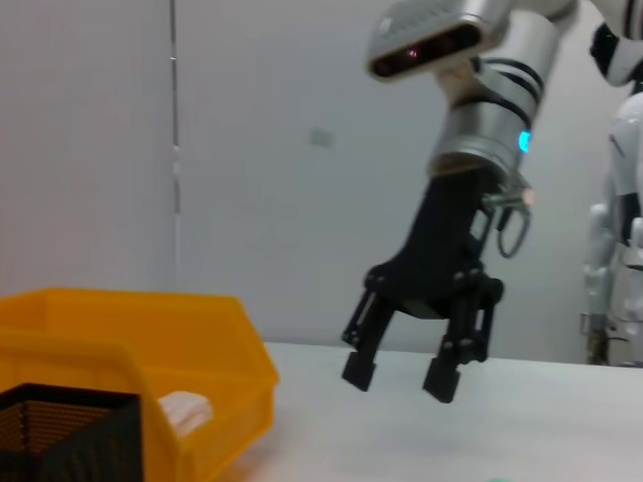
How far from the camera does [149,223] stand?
0.801 m

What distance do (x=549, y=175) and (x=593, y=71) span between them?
39.2 centimetres

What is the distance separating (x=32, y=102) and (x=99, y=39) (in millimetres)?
135

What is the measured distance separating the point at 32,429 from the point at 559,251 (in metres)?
2.379

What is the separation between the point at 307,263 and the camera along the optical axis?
0.825 metres

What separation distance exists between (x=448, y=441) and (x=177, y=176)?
504mm

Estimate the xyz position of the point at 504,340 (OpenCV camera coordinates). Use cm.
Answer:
(71.2, 38.8, 256.9)

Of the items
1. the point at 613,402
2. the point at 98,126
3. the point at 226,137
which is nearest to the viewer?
the point at 613,402

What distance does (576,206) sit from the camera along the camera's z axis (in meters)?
2.442

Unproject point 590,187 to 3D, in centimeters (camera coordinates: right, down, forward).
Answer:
(97.9, -19.4, 242.2)

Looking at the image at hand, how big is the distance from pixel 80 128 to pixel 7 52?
11.2cm

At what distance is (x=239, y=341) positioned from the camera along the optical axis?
0.494 metres

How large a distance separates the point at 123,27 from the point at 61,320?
0.371m

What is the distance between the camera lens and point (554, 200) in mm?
2462

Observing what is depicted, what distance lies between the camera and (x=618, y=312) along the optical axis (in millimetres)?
2140

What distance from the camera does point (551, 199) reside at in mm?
2464

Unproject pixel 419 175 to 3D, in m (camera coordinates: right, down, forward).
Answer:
(0.116, -0.078, 0.783)

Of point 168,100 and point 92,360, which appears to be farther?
point 168,100

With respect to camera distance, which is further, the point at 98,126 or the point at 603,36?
the point at 603,36

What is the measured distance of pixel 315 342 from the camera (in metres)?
0.831

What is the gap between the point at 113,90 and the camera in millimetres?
731

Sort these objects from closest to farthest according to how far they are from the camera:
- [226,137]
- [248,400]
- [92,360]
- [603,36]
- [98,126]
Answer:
[92,360] < [248,400] < [98,126] < [226,137] < [603,36]
